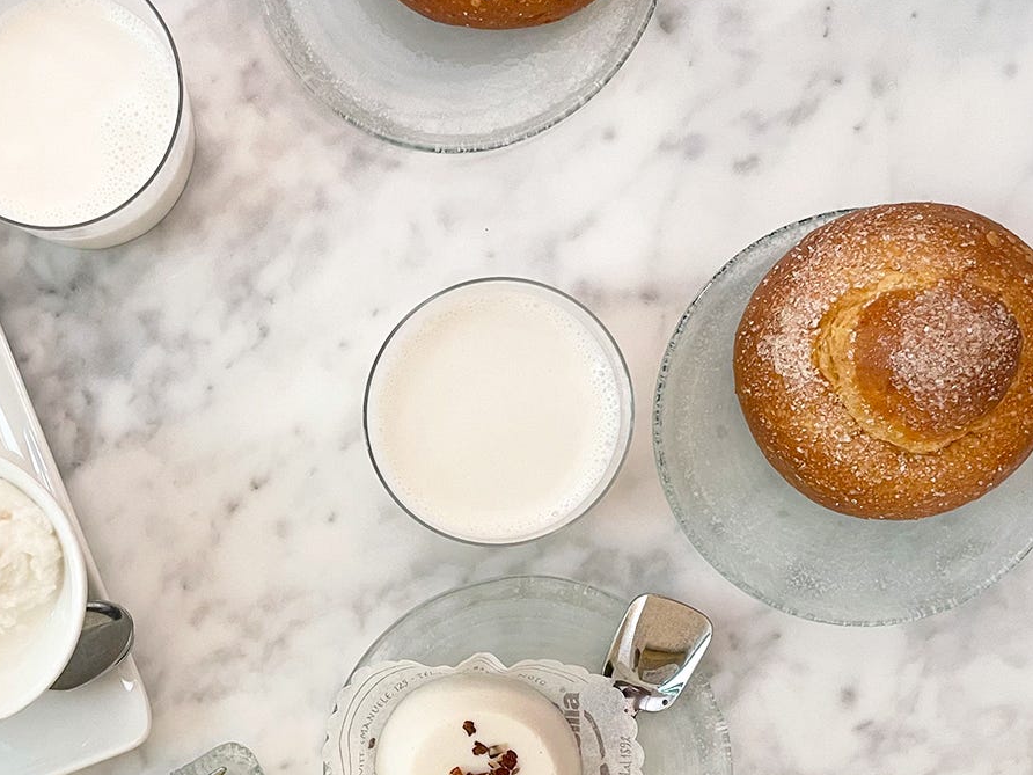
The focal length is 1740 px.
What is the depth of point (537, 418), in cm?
56.4
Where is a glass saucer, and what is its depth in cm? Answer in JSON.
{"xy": [805, 528], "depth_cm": 56.4}
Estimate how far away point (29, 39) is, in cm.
56.6
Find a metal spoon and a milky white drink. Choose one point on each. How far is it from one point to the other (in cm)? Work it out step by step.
Metal spoon: at (645, 685), depth ≈ 57.1 cm
Milky white drink: at (499, 412), depth ≈ 56.5 cm
Difference in the image plane ≈ 10.2 cm
Depth difference = 57.1 - 56.5 = 0.6 cm
Total distance = sqrt(difference in the image plane^2 + depth difference^2) = sqrt(10.2^2 + 0.6^2) = 10.2 cm
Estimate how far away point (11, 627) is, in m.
0.543
